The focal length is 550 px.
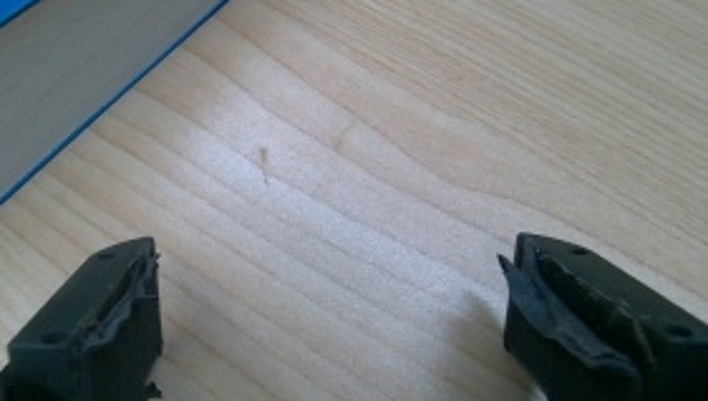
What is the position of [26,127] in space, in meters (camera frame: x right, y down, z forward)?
(-0.069, -0.016, 0.108)

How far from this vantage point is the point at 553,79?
0.472 feet

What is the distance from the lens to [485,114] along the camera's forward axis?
137 mm

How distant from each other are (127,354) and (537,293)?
0.061m

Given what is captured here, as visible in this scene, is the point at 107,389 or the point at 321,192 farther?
the point at 321,192

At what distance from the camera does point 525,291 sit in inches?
3.44

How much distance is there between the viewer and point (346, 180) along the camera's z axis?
123 millimetres

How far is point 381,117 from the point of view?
13.3cm

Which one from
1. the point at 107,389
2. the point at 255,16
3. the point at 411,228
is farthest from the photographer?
the point at 255,16

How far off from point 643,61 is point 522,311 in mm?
96

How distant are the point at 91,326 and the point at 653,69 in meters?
0.145

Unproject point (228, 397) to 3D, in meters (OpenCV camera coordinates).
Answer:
(-0.023, 0.036, 0.097)

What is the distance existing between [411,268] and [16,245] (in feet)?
0.273

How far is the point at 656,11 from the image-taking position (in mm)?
159

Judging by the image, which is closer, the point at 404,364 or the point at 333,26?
the point at 404,364

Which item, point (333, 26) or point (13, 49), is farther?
point (333, 26)

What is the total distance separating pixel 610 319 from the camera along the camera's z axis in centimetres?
7.3

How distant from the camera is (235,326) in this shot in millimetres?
104

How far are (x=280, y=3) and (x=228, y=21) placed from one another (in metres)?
0.015

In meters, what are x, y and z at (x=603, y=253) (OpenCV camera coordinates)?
(0.052, 0.011, 0.121)

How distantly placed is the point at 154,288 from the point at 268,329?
0.029 meters

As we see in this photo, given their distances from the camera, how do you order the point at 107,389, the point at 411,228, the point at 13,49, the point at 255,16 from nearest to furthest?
1. the point at 107,389
2. the point at 13,49
3. the point at 411,228
4. the point at 255,16

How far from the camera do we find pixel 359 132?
130 millimetres
